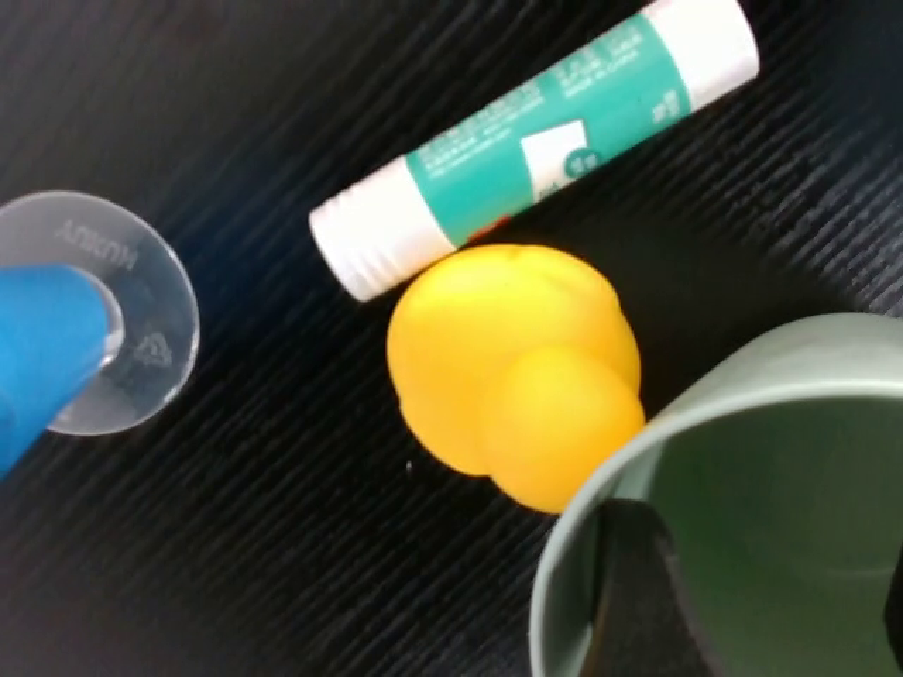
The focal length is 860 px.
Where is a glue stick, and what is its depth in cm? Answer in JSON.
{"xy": [536, 141], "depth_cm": 15.3}
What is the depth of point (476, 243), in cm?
17.5
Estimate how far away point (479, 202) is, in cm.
15.7
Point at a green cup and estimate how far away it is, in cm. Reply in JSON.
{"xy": [762, 467], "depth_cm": 17.7}
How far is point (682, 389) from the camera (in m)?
0.180
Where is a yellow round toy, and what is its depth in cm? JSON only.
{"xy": [515, 373], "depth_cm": 14.8}
